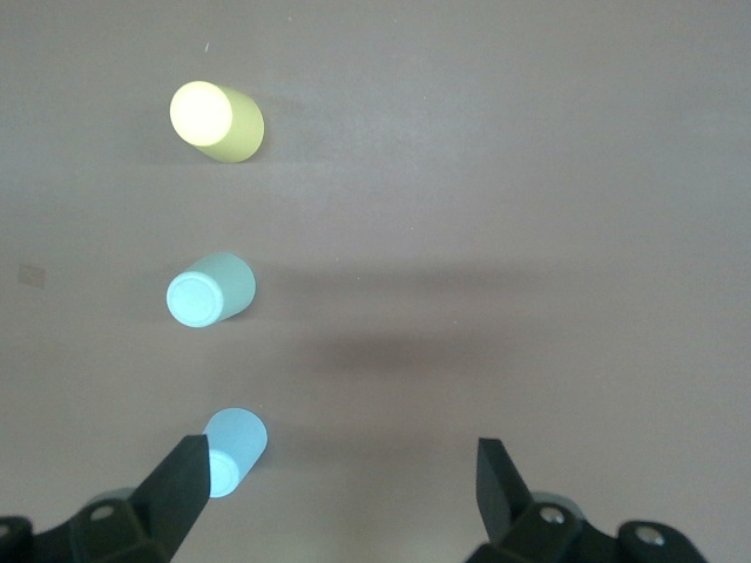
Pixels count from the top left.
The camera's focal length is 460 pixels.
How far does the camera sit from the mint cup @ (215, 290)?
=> 437 millimetres
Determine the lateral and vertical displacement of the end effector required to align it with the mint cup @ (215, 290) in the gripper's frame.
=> Left: 144 millimetres and up: 21 millimetres
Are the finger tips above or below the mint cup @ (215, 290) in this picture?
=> Below
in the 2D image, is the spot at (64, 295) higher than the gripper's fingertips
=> Yes
